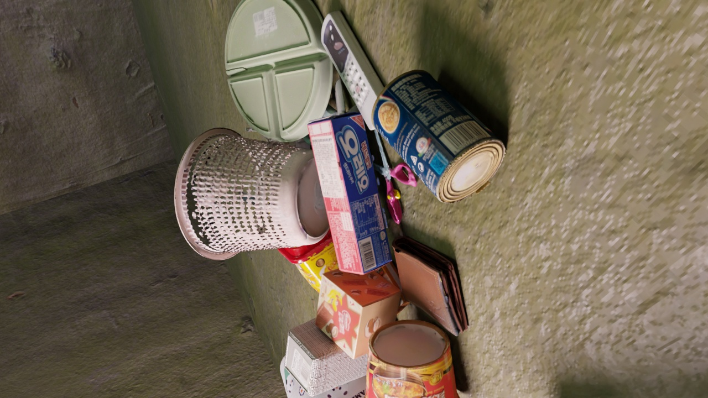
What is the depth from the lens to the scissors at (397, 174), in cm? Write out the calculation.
Edges: (374, 130), (401, 221)
True size across the view ≈ 12.2 cm
Size in the image = √((401 - 374)² + (221 - 130)²) = 95 px
Focal length ≈ 510 px
Distance = focal length · true size / size in the image = 510 · 12.2 / 95 = 65.5 cm
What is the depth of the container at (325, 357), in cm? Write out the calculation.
Edges: (282, 359), (367, 359)
True size across the view ≈ 13.2 cm
Size in the image = 367 - 282 = 85 px
Distance = focal length · true size / size in the image = 510 · 13.2 / 85 = 79.2 cm
